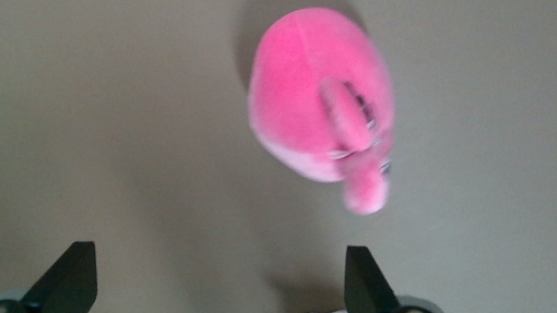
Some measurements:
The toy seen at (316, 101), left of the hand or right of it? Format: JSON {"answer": "right"}
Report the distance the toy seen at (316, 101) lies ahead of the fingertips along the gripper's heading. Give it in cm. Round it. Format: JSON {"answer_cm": 22}
